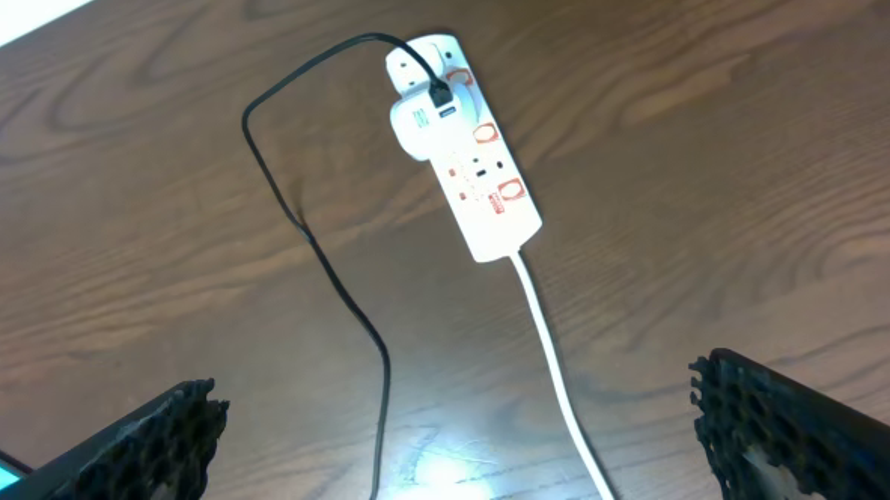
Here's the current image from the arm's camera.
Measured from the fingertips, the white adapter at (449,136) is 12.5 in away.
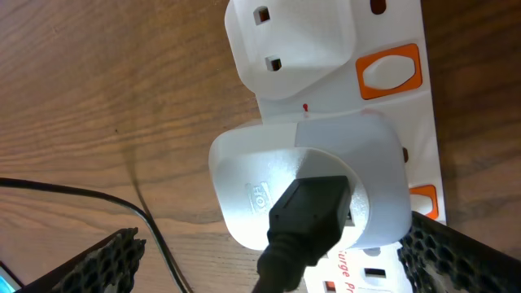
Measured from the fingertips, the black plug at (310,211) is 1.7 in away.
